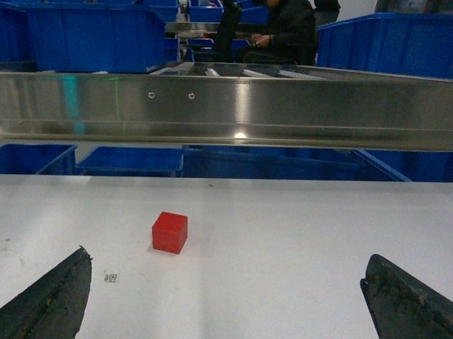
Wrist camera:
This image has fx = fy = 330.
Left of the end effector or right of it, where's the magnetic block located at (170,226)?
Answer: Going by the photo, left.
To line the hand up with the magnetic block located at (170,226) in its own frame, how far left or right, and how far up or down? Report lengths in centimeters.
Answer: It's 4.8 centimeters to the left and 16.5 centimeters down in the gripper's frame.
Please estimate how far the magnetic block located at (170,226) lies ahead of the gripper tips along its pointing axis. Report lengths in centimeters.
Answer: 24.4 centimeters in the pointing direction.
